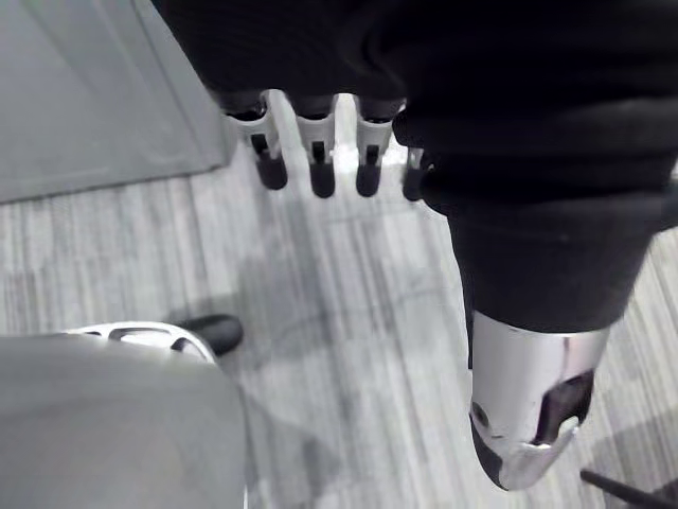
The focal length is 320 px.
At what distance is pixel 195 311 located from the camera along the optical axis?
0.578m

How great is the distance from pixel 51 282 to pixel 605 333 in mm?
739

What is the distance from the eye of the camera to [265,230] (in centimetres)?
62.9

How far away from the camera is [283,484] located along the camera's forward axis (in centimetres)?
55.7

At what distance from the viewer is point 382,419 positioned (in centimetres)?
61.0

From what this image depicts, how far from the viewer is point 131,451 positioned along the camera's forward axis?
0.147 metres

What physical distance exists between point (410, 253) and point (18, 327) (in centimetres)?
70.7

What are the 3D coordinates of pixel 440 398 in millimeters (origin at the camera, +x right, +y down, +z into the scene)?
(182, 268, 639)

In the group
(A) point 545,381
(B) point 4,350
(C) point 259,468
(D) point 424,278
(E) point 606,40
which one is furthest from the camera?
(D) point 424,278

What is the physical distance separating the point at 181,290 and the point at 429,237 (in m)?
0.503

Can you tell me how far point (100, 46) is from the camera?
0.341 metres

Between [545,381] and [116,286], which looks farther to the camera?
[116,286]

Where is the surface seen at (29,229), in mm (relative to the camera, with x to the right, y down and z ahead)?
(-555, -58, 556)

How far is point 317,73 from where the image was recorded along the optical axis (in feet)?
0.252

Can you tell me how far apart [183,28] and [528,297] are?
9.2cm

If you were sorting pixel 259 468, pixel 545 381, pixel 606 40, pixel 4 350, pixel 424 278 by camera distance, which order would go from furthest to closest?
pixel 424 278, pixel 259 468, pixel 4 350, pixel 545 381, pixel 606 40

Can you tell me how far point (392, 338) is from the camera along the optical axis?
642 mm

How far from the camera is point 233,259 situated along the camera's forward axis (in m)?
0.607

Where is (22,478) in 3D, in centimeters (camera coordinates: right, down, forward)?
(-10.5, 6.9, 10.1)

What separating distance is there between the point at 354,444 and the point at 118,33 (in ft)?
2.219

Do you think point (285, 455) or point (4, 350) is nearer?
point (4, 350)

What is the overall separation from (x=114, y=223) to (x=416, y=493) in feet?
2.437

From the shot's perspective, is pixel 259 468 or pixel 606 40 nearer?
pixel 606 40
